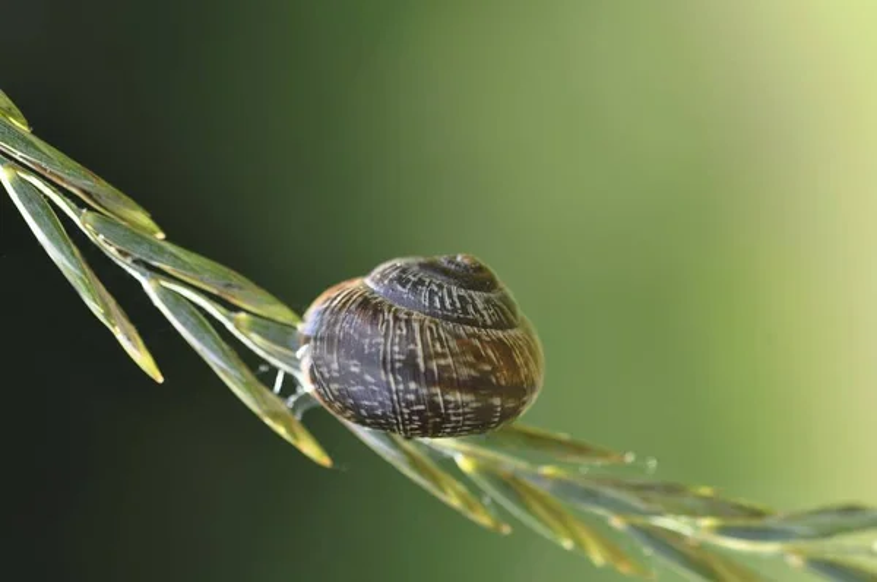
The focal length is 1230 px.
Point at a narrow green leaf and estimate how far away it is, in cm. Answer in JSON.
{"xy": [190, 268], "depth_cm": 8.9}
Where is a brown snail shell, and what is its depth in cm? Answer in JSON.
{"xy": [421, 348], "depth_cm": 9.9}
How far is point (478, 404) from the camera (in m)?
0.097
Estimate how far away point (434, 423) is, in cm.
9.7
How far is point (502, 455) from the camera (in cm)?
10.6
